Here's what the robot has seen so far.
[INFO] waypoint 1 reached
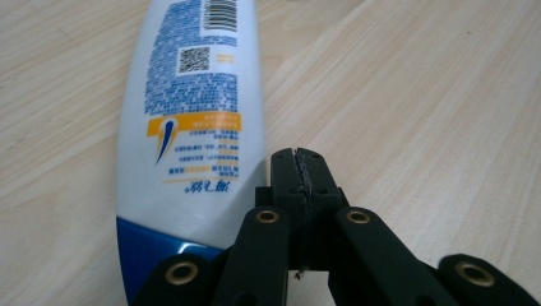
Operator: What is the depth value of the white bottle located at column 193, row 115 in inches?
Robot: 4.3
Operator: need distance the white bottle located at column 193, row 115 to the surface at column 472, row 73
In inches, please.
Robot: 7.2
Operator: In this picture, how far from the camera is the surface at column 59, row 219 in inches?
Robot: 4.5
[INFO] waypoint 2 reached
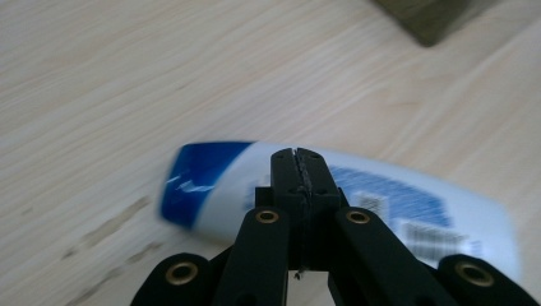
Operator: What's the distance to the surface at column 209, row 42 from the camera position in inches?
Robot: 8.2
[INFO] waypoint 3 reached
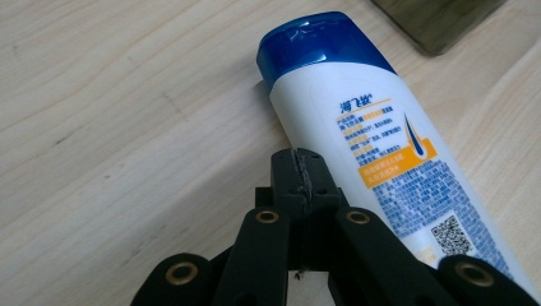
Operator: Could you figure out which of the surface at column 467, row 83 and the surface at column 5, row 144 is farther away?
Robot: surface at column 467, row 83
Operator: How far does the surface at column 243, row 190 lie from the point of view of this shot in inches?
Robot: 4.8
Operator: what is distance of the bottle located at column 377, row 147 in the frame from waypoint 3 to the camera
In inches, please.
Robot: 4.1
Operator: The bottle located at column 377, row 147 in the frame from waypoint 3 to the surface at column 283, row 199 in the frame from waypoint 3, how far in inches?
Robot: 1.9
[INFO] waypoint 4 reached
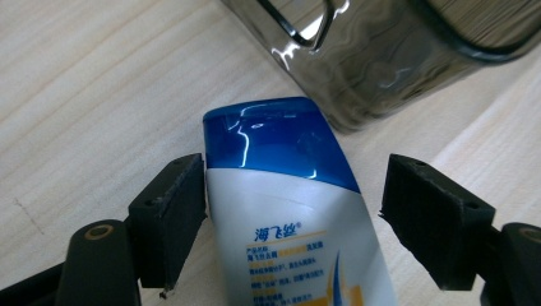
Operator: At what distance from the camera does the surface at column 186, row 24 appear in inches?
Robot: 5.1
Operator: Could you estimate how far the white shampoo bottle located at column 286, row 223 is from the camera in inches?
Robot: 3.1
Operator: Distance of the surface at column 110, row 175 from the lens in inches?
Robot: 4.6
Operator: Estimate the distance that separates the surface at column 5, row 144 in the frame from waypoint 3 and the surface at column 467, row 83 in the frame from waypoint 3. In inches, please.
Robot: 8.9
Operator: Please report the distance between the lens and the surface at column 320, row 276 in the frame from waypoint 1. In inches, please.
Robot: 4.0
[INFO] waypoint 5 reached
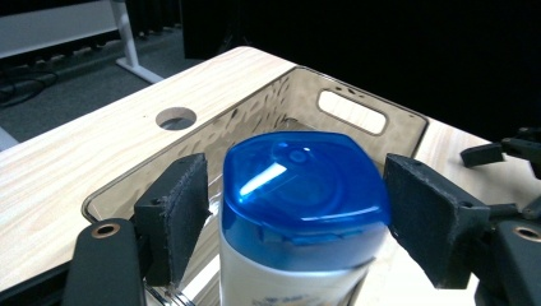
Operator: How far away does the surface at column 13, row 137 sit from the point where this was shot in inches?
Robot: 46.1
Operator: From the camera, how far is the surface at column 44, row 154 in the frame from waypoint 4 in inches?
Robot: 4.6
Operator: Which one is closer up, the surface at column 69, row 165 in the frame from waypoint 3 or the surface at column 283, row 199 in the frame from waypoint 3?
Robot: surface at column 283, row 199 in the frame from waypoint 3
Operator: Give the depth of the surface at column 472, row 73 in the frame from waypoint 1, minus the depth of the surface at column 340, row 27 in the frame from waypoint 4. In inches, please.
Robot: 4.2
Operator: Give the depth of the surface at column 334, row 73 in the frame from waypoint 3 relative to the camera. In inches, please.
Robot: 4.4
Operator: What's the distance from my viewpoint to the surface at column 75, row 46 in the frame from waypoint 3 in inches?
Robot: 5.2
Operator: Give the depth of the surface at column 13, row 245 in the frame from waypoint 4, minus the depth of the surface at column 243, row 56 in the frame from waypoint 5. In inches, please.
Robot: -14.9
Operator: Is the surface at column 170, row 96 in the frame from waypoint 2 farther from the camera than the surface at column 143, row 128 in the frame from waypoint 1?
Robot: yes
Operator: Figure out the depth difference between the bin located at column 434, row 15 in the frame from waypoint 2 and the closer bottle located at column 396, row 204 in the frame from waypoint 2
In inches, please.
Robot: 2.7
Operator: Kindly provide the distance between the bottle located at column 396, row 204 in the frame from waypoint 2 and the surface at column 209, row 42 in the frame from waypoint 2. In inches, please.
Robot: 6.7
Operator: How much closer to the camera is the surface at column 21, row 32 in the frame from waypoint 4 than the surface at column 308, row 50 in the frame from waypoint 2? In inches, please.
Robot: 3.4
